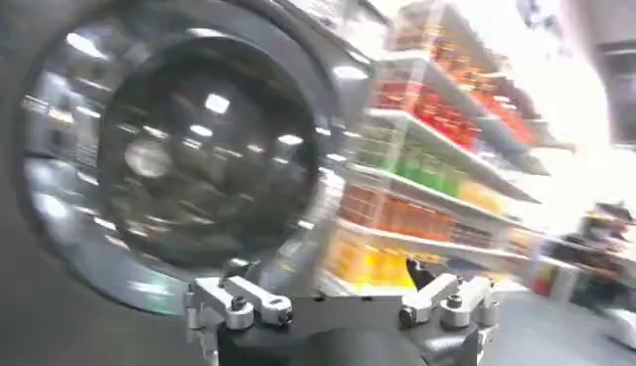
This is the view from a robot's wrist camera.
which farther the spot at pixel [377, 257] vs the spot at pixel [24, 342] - The spot at pixel [377, 257]
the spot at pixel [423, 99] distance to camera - 184 cm
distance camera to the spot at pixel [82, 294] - 52 cm
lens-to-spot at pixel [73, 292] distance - 51 cm
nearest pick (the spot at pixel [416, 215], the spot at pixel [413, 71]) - The spot at pixel [413, 71]
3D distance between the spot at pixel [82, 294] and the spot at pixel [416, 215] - 180 cm
